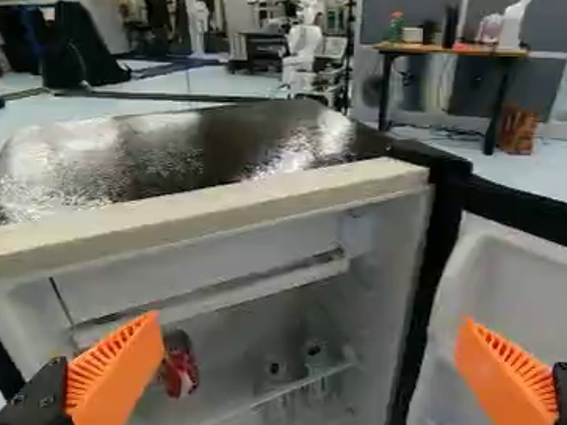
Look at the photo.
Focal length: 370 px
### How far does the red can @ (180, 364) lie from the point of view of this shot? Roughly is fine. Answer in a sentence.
The red can @ (180, 364) is at a depth of 59 centimeters.

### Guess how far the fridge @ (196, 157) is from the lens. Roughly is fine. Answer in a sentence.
The fridge @ (196, 157) sits 43 centimeters from the camera.

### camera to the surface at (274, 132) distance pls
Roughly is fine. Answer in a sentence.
The camera sees the surface at (274, 132) at a depth of 51 centimeters.

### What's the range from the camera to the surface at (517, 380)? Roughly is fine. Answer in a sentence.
The distance between the camera and the surface at (517, 380) comes out to 12 centimeters.

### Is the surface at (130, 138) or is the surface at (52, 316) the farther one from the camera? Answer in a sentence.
Between the surface at (130, 138) and the surface at (52, 316), the one lying at greater depth is the surface at (130, 138).

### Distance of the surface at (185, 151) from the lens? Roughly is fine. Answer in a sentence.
The surface at (185, 151) has a depth from the camera of 45 centimeters.

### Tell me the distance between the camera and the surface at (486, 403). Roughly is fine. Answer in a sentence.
The surface at (486, 403) has a depth from the camera of 14 centimeters.

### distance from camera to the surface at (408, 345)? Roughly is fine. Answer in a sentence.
The photo places the surface at (408, 345) at a depth of 50 centimeters.

